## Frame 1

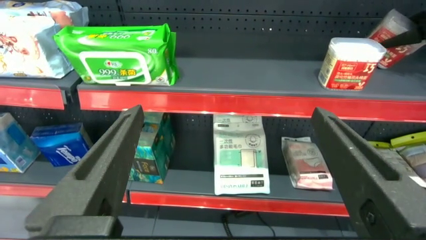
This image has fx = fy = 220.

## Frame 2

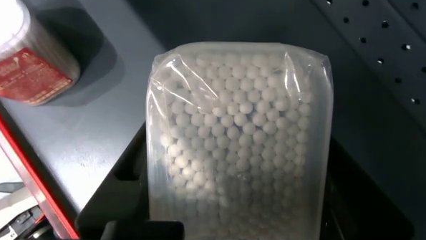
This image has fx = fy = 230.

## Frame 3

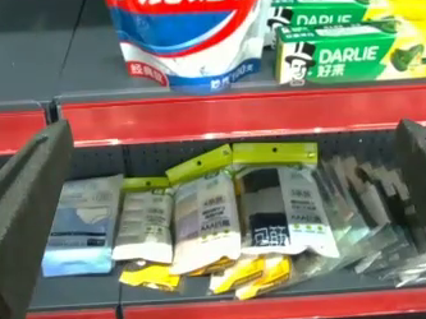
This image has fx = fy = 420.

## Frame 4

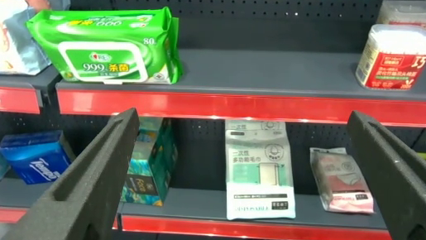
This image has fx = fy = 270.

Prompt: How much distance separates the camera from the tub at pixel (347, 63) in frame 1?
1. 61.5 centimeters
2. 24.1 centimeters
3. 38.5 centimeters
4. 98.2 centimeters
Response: 3. 38.5 centimeters

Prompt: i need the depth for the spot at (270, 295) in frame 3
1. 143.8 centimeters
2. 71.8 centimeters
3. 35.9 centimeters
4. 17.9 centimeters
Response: 2. 71.8 centimeters

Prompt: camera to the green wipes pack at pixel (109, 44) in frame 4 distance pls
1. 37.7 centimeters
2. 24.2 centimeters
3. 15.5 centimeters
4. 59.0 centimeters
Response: 1. 37.7 centimeters

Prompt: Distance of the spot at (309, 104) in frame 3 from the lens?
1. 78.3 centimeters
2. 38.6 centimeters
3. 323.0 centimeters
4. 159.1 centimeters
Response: 2. 38.6 centimeters

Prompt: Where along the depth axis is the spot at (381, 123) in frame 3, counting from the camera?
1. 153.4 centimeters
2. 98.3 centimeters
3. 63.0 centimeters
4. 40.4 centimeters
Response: 4. 40.4 centimeters

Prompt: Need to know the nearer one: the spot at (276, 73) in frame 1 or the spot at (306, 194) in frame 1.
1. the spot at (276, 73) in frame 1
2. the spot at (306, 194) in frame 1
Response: 1. the spot at (276, 73) in frame 1

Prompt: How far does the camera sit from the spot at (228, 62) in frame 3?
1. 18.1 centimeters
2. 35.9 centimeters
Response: 2. 35.9 centimeters

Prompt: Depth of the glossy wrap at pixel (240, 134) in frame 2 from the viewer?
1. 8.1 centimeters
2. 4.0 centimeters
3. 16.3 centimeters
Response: 1. 8.1 centimeters

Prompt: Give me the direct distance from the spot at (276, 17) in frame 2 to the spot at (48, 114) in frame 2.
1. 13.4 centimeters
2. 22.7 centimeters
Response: 2. 22.7 centimeters

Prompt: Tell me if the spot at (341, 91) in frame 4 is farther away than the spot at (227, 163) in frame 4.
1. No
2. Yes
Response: 1. No

